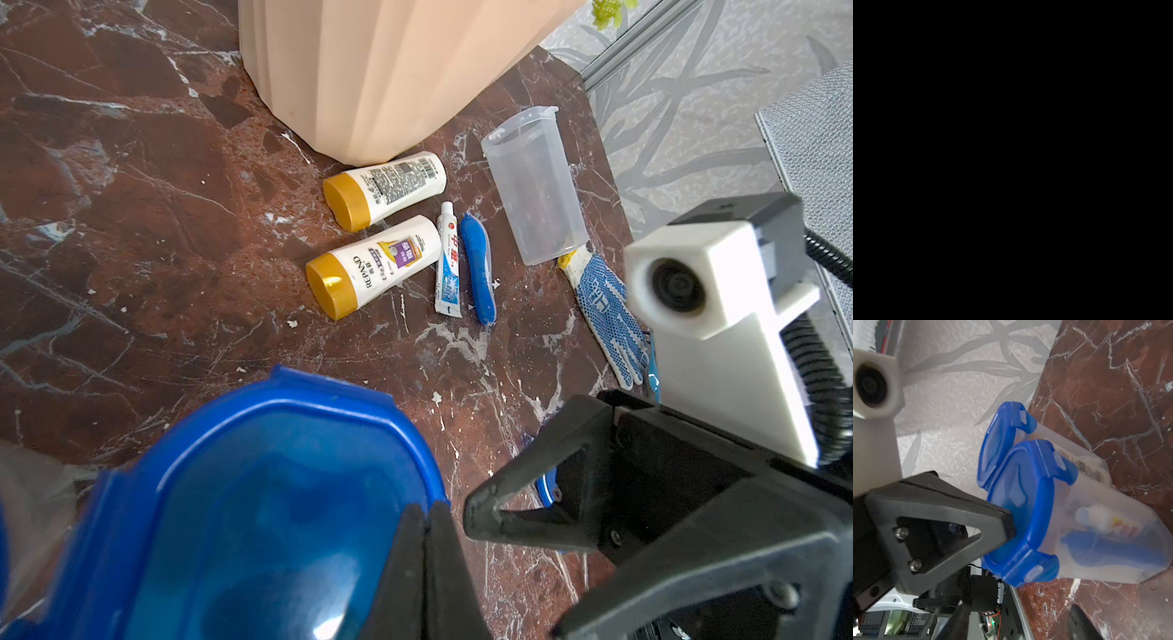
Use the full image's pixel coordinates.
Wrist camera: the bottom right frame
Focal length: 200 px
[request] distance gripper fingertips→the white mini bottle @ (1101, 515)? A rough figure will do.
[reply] Roughly 3 inches
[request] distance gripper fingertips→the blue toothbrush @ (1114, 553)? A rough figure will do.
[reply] Roughly 3 inches
